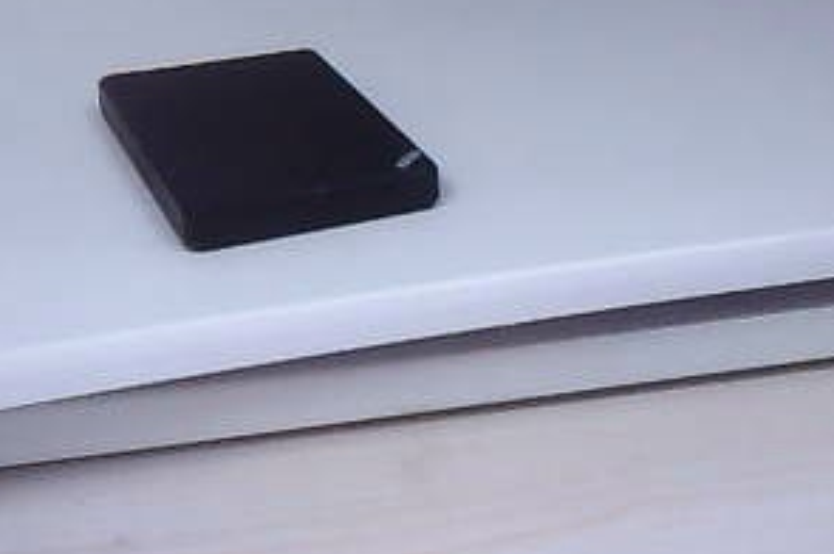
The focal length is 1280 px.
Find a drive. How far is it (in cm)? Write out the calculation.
Position in the image: (267, 148)
Edge pixels: (134, 168), (390, 121)
Size in pixels = sqrt((390 - 134)**2 + (168 - 121)**2) = 260 px
Actual size ~ 8.2 cm
Depth = focal length * actual size / size in pixels = 1280 * 8.2 / 260 = 40.4 cm
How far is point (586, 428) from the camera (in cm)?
39.9
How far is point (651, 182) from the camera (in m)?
0.41
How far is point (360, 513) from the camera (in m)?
0.37
